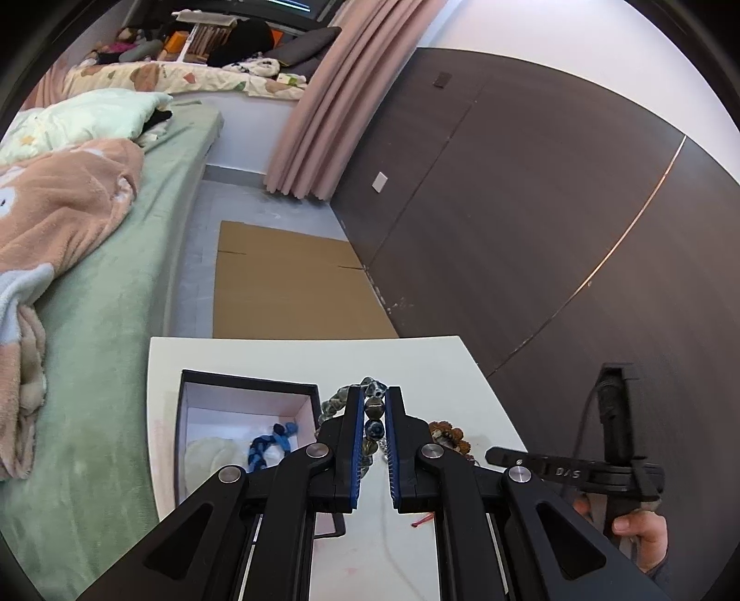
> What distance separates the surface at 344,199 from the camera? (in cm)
156.5 centimeters
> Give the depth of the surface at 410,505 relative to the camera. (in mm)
64 millimeters
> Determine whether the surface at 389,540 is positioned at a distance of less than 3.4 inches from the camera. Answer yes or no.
no
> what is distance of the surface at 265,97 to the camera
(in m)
1.075 meters
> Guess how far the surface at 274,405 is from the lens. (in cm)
21.6 centimeters
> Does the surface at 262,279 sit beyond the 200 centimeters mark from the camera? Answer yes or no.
no
